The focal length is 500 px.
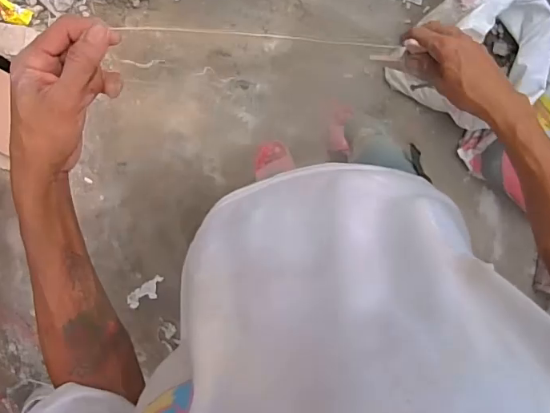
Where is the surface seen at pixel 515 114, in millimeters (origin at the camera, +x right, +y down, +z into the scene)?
(229, -84, 425)

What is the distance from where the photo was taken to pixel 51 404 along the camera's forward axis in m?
0.340

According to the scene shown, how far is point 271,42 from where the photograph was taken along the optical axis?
1348mm

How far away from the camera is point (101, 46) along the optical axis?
31.4 cm

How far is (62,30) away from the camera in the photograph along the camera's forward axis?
0.310 meters

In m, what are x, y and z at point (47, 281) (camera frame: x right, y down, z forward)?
(-0.176, 0.062, 0.351)

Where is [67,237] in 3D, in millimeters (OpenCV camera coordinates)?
(-162, 27, 362)

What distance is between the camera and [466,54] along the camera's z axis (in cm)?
45.6

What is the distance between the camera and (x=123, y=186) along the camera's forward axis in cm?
142.7

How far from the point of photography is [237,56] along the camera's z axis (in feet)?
4.448

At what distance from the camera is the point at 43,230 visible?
0.340 m

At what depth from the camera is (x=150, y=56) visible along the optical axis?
53.68 inches
